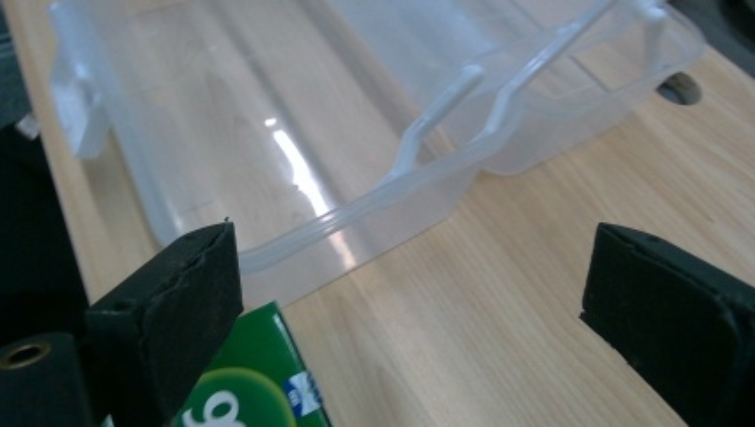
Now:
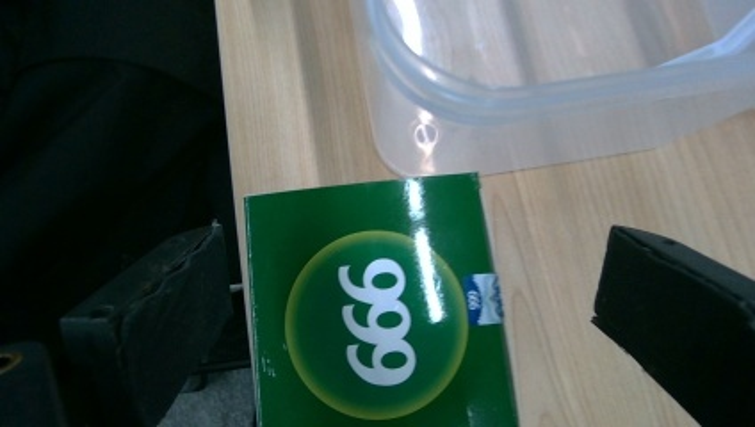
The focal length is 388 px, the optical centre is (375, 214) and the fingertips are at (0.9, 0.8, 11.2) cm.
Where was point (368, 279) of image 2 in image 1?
[208, 413]
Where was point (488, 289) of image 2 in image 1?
[304, 384]
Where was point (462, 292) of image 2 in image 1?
[283, 395]
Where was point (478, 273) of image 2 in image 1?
[293, 375]
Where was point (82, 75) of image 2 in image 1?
out of view
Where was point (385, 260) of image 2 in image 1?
[219, 393]
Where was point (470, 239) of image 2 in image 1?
[280, 351]
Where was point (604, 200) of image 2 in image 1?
[423, 270]
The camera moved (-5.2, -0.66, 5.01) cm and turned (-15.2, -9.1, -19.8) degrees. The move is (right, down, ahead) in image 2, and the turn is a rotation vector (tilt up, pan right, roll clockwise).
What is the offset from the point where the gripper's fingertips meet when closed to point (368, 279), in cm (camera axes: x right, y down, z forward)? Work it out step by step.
Same point in image 1: (208, 413)
Lens distortion: small
Corrected for the turn = (208, 413) rotated by (15.2, 9.1, 19.8) degrees = (252, 242)
Shift in x = 252 − 368 = -116 px
Pixels from centre = 252 − 375 = -123 px
Depth = (focal length × move right − pixels from centre × move ahead) / shift = (388 × (-5.2) − (-123) × 5.01) / (-116) = (-2017.6 − (-616.23)) / (-116) = -1401.37 / (-116) = 12.1 cm
Right of the camera = (x − centre x) × depth / focal length = (368 − 375) × 12.1 / 388 = -0.2 cm
Down from the camera = (y − centre y) × depth / focal length = (279 − 214) × 12.1 / 388 = 2.0 cm
Offset = (right, down, depth) − fingertips = (-0.2, 2.0, 12.1) − (0.9, 0.8, 11.2) = (-1.1, 1.2, 0.9) cm
Between the fingers? maybe
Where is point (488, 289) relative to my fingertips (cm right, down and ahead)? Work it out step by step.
Same point in image 1: (304, 384)
Lens distortion: small
Corrected for the turn = (304, 384) rotated by (15.2, 9.1, 19.8) degrees = (337, 251)
Shift in x = 337 − 488 = -151 px
Pixels from centre = 337 − 375 = -38 px
Depth = (focal length × move right − pixels from centre × move ahead) / shift = (388 × (-5.2) − (-38) × 5.01) / (-151) = (-2017.6 − (-190.38)) / (-151) = -1827.22 / (-151) = 12.1 cm
Right of the camera = (x − centre x) × depth / focal length = (488 − 375) × 12.1 / 388 = 3.5 cm
Down from the camera = (y − centre y) × depth / focal length = (289 − 214) × 12.1 / 388 = 2.3 cm
Offset = (right, down, depth) − fingertips = (3.5, 2.3, 12.1) − (0.9, 0.8, 11.2) = (2.6, 1.5, 0.9) cm
Between the fingers? maybe
